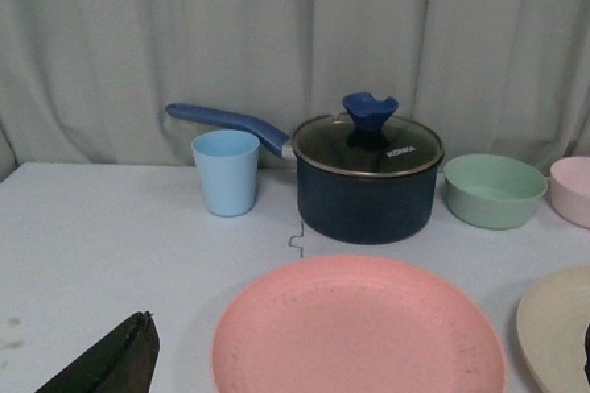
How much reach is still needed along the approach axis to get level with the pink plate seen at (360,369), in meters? 0.22m
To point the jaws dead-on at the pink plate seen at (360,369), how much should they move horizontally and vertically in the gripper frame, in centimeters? 3cm right / 26cm down
